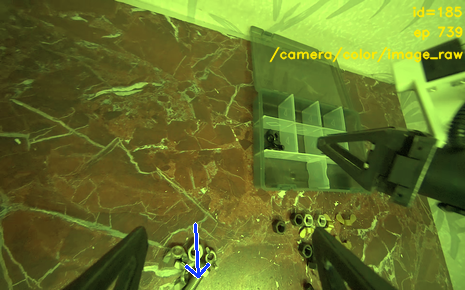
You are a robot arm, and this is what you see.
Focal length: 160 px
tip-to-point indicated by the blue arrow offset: 5.0 centimeters left, 19.9 centimeters down and 8.0 centimeters forward
